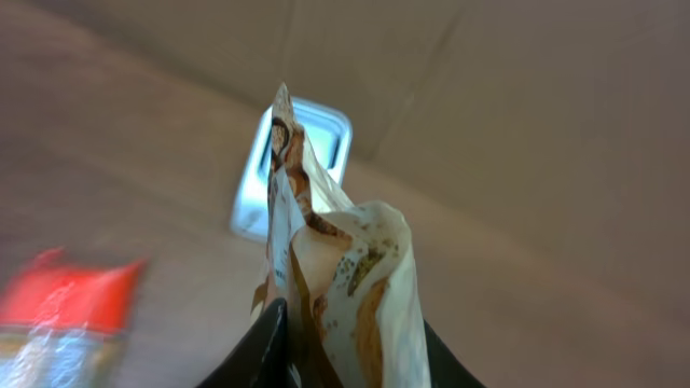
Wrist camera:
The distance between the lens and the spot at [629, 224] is 44 cm.
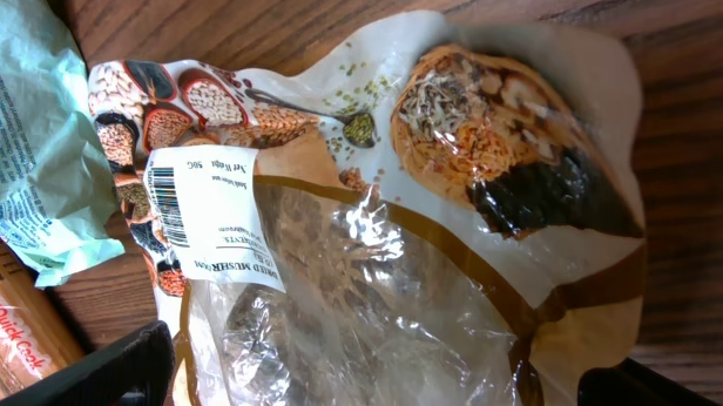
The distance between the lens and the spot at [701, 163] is 8 cm.
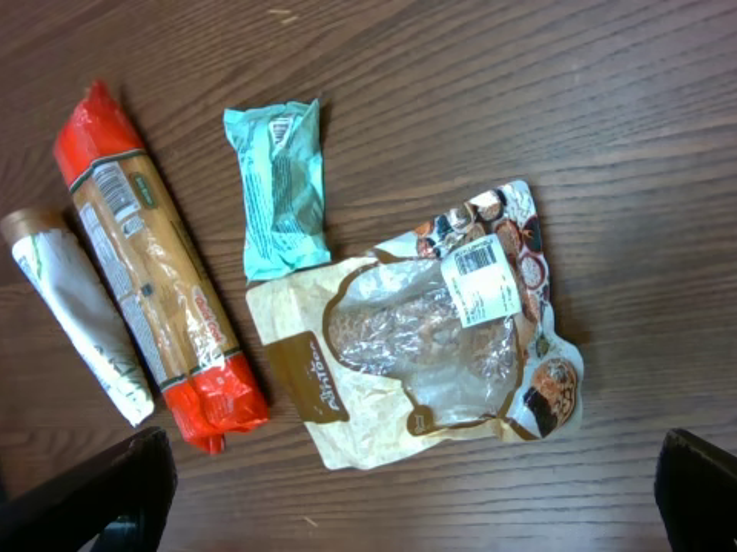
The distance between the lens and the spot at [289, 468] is 42 cm.
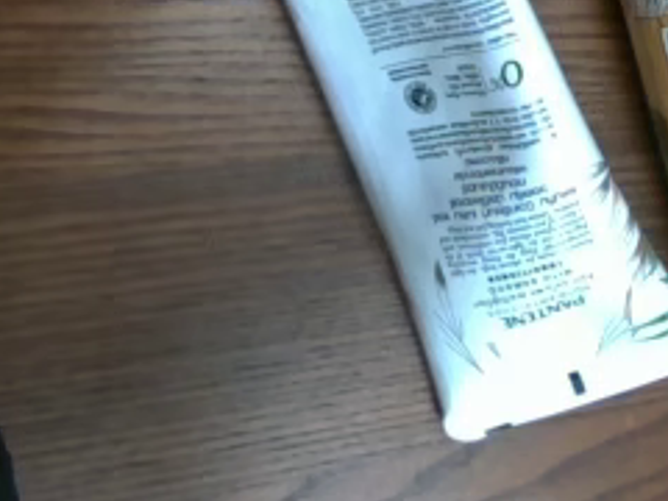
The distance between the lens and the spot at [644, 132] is 25 cm.
